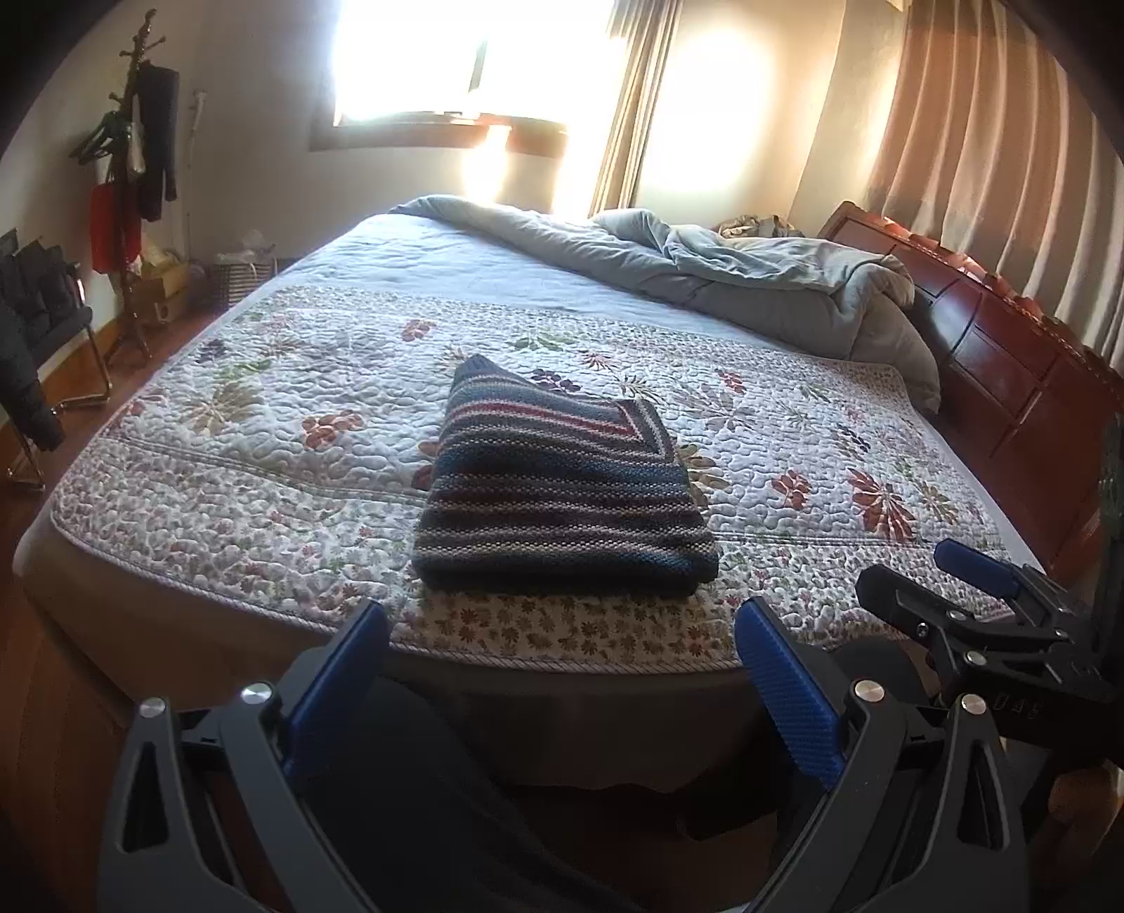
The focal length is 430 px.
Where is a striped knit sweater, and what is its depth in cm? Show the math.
Location: (552, 492)
Opposite edges: (435, 466), (708, 531)
Size in the image = √((708 − 435)² + (531 − 466)²) = 281 px
Physical size ≈ 26.4 cm
Distance = focal length × physical size ÷ size in the image = 430 × 26.4 ÷ 281 = 40.4 cm
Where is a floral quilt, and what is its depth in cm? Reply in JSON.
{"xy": [263, 477], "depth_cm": 38.1}
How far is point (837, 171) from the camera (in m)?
1.49
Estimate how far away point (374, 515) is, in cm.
39.1
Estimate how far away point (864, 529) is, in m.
0.52
